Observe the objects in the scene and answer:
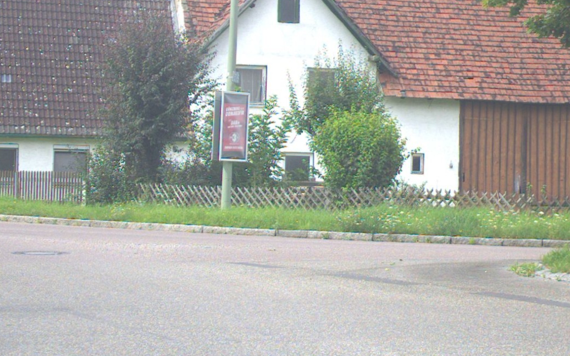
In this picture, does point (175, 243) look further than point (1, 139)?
No

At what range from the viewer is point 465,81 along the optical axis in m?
58.0

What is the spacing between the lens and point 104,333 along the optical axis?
1439 cm

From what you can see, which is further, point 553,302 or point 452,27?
point 452,27

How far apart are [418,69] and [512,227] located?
28009mm

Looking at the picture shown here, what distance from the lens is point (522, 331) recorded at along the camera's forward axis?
575 inches

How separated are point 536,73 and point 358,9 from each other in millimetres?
6306

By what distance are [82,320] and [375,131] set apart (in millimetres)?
23045

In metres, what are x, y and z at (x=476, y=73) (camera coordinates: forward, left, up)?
(58.41, -5.96, 3.22)

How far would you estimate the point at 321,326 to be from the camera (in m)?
14.9

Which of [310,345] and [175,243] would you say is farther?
[175,243]

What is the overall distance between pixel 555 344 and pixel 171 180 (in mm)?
28203

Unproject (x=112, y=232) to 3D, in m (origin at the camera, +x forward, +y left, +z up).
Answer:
(30.09, 2.74, -0.87)

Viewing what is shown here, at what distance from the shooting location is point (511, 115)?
58.6 metres

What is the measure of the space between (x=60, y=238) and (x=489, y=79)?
105 ft

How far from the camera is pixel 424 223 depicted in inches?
1206

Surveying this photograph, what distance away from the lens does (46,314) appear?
1587 centimetres

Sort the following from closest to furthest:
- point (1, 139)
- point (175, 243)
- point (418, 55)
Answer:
point (175, 243)
point (1, 139)
point (418, 55)

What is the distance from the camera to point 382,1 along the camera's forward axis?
197ft

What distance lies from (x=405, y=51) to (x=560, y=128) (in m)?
5.52

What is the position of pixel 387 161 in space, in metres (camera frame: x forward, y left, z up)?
(37.92, -2.06, 0.32)

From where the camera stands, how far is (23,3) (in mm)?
57967

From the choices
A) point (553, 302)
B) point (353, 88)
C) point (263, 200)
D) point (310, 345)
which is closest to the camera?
point (310, 345)
